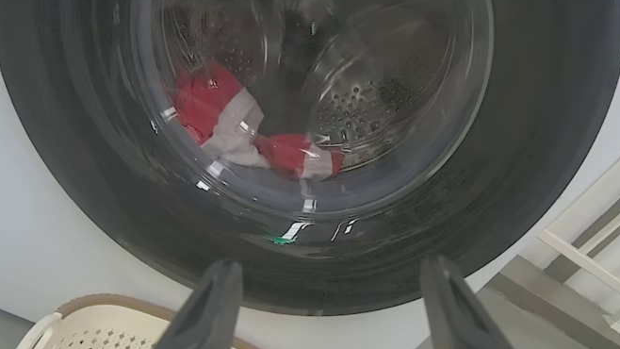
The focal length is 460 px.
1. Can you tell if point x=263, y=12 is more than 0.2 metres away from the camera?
Yes
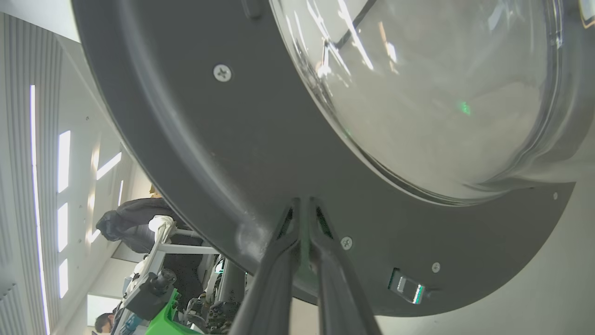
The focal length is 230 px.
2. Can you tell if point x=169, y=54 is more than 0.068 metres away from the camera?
Yes
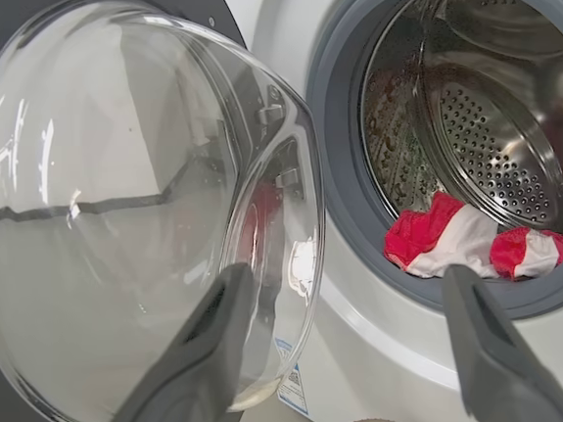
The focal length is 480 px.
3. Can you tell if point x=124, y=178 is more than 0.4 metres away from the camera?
No
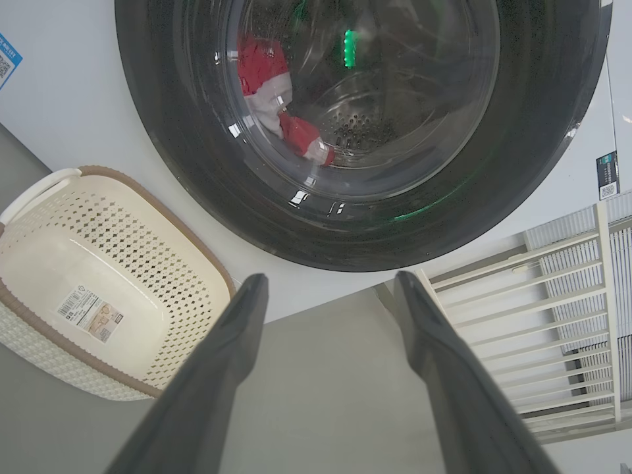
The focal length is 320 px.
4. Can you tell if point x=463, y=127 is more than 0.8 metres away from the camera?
No
